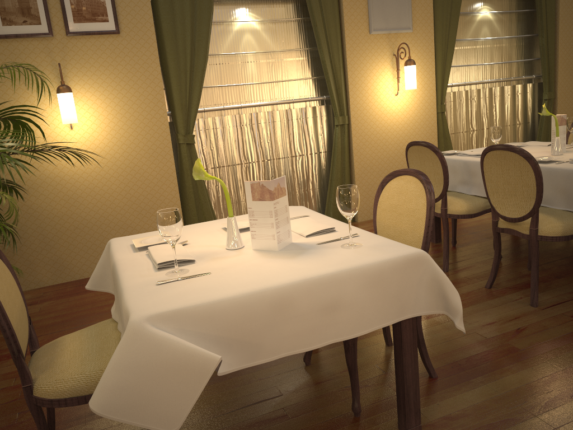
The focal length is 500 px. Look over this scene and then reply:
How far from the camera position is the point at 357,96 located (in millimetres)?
5072

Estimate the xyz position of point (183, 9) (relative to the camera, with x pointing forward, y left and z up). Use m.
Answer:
(4.31, 0.89, 1.79)

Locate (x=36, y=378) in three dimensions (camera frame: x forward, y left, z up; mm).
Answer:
(1716, 864, -564)

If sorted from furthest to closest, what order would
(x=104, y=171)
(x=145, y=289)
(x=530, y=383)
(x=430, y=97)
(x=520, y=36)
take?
(x=520, y=36) → (x=430, y=97) → (x=104, y=171) → (x=530, y=383) → (x=145, y=289)

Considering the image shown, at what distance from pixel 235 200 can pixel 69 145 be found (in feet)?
5.21

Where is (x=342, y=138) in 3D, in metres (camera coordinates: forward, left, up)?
(5.13, -0.58, 0.80)

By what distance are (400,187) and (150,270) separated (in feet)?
3.92

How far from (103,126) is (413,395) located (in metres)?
3.39

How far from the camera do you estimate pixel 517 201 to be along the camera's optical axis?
9.57 ft

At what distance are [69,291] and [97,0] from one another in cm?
237

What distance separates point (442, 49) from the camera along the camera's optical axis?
5.40m

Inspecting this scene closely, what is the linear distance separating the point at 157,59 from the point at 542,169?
314 cm

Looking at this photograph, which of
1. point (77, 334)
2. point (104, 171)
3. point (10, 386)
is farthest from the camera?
point (104, 171)

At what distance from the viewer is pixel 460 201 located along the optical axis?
3.63 metres

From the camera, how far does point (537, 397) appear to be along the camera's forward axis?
208 centimetres

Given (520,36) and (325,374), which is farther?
(520,36)

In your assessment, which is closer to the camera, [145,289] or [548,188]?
[145,289]

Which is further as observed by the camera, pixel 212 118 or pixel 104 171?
pixel 212 118

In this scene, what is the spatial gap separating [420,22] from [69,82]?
3.52 meters

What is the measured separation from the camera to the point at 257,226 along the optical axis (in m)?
1.92

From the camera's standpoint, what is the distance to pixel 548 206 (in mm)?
3144

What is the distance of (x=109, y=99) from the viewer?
4.18 meters

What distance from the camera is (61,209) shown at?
4.18 m
